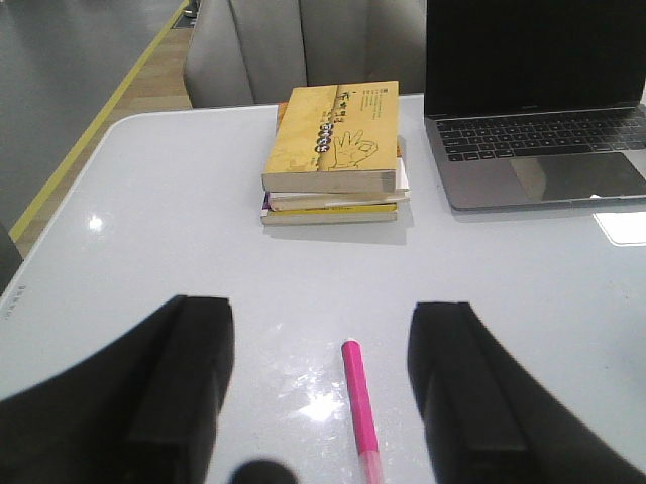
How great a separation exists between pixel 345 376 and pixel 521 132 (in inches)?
16.88

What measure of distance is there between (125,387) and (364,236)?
0.468 meters

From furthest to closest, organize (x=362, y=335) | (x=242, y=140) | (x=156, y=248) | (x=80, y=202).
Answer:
1. (x=242, y=140)
2. (x=80, y=202)
3. (x=156, y=248)
4. (x=362, y=335)

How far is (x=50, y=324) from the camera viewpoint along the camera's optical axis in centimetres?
47.2

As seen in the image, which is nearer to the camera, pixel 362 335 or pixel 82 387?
pixel 82 387

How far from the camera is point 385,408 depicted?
382 mm

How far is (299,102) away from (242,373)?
0.371 meters

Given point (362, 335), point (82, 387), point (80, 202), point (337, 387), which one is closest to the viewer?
point (82, 387)

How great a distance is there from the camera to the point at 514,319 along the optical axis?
0.439 m

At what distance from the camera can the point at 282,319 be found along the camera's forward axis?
0.456 meters

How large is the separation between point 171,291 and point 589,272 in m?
0.405

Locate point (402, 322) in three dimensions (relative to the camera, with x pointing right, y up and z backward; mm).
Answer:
(70, -92, -444)

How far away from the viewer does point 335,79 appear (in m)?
1.044

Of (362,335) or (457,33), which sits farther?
(457,33)

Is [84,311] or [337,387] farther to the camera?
[84,311]

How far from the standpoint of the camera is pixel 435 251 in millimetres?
510

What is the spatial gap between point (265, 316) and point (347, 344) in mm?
91

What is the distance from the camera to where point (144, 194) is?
626 millimetres

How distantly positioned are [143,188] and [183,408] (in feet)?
1.966

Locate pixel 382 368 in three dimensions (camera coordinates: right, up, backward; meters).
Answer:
(0.048, -0.123, -0.409)

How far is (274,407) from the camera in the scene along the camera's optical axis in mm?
389

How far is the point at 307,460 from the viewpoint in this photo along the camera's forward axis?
0.356 m

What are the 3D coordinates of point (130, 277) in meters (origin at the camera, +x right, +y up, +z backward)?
(-0.199, -0.060, -0.512)
